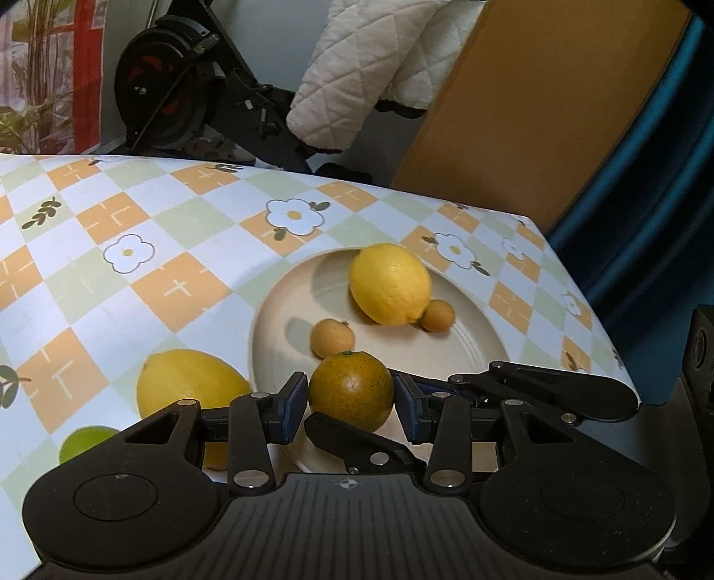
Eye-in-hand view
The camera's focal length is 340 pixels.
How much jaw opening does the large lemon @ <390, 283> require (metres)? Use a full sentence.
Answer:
The span of the large lemon @ <390, 283> from edge to edge is 0.059 metres.
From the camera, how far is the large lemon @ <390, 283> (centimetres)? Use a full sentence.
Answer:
From the lens, the large lemon @ <390, 283> is about 21.6 centimetres away.
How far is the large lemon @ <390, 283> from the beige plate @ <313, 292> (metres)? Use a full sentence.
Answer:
From the large lemon @ <390, 283> to the beige plate @ <313, 292> it is 0.058 metres.
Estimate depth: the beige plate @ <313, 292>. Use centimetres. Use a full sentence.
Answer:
Seen from the camera, the beige plate @ <313, 292> lies at a depth of 24.0 centimetres.
